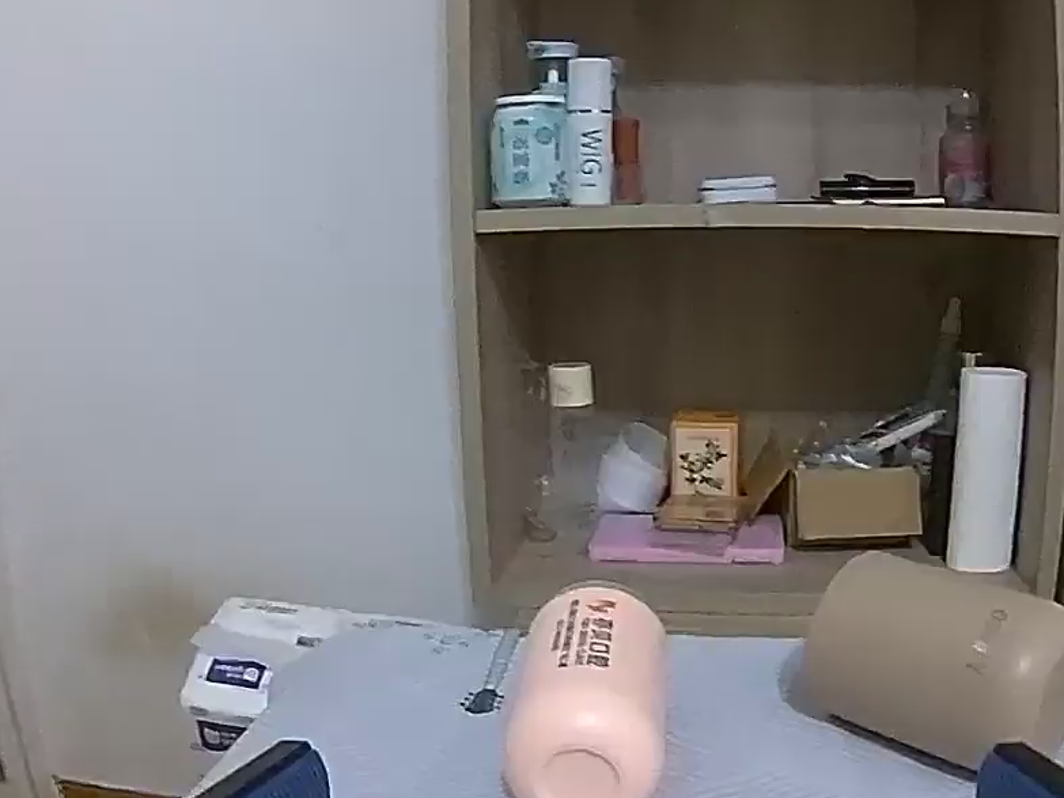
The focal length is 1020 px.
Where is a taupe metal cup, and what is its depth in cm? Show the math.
Pixel: (942, 660)
Edges: (912, 746), (979, 575)
Apparent size = sqrt((979 - 912)^2 + (746 - 575)^2) = 184 px
Physical size ≈ 7.5 cm
Depth = focal length * physical size / apparent size = 1020 * 7.5 / 184 = 41.6 cm
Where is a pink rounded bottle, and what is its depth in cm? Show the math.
Pixel: (587, 696)
Edges: (508, 702), (664, 709)
Apparent size = sqrt((664 - 508)^2 + (709 - 702)^2) = 156 px
Physical size ≈ 5.7 cm
Depth = focal length * physical size / apparent size = 1020 * 5.7 / 156 = 37.3 cm
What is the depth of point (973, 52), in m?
0.923
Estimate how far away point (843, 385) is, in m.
1.040
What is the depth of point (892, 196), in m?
0.868
